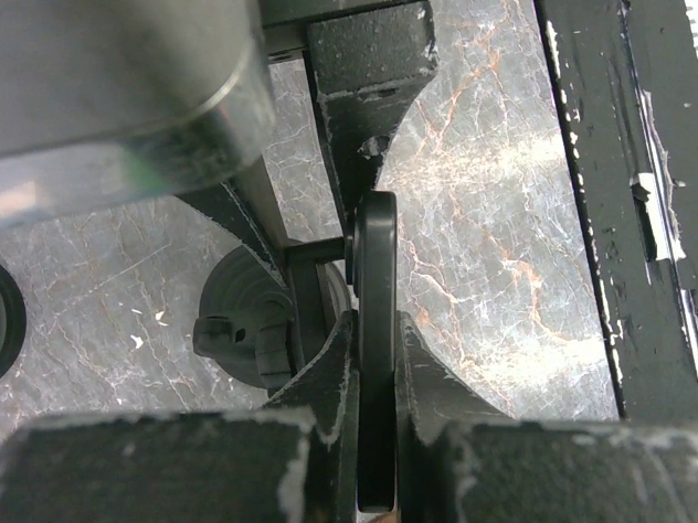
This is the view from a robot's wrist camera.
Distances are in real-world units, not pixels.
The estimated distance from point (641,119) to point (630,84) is 29 millimeters.
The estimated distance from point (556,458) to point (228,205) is 115 millimeters.
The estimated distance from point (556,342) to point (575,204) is 108 millimeters.
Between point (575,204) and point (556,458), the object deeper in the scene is point (575,204).
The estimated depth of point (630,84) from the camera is 358 millimeters.
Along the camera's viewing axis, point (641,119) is 356 millimeters out.
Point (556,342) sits 355 millimeters from the camera.
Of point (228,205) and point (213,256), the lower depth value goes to point (228,205).
